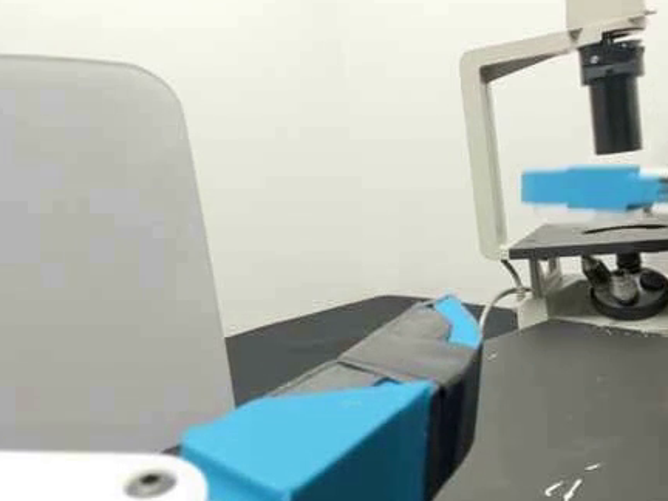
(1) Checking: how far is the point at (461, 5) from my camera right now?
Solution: The camera sees the point at (461, 5) at a depth of 104.8 cm.
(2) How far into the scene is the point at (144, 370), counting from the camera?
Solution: The z-distance from the camera to the point at (144, 370) is 42.8 cm.
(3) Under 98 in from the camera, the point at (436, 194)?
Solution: yep
